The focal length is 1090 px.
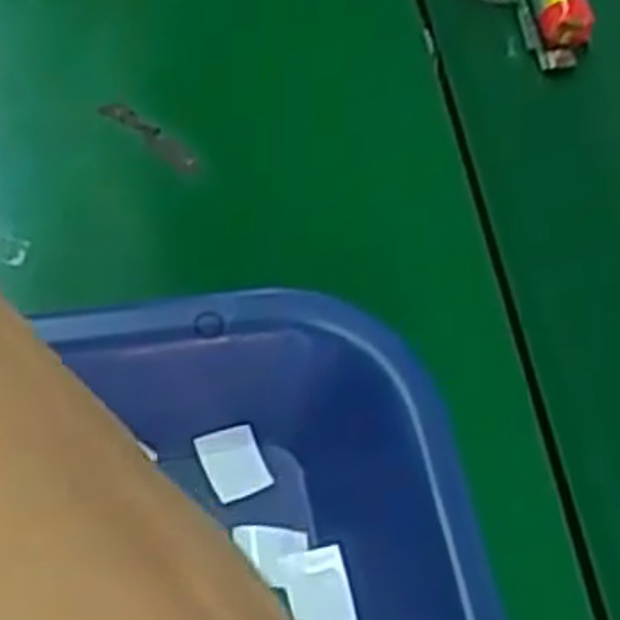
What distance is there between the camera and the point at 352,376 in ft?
0.92

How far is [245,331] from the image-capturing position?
0.27 m

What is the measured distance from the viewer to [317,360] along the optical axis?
0.28m

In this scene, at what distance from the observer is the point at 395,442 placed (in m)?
0.29

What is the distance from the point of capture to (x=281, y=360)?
0.910ft

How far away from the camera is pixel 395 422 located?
28.5 centimetres

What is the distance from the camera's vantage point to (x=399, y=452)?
0.29 metres

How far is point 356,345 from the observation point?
0.27m
